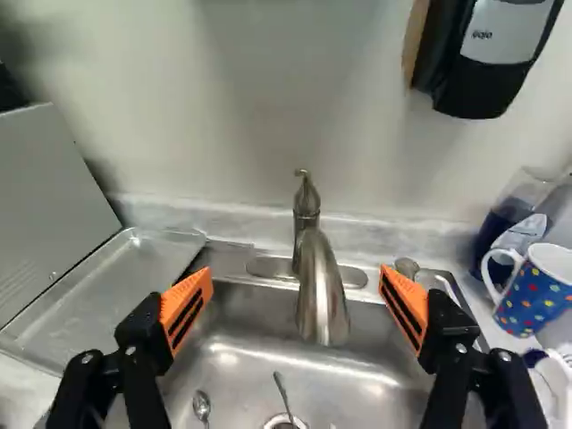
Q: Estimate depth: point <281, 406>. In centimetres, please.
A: ~44.6 centimetres
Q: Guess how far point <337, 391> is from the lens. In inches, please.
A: ~18.0 inches
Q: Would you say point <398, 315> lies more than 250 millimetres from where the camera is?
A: No
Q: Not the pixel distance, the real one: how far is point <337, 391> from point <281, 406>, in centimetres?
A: ~12.4 centimetres
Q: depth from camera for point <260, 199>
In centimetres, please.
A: ~49.9 centimetres
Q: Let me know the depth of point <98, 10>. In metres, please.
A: ~0.323 metres
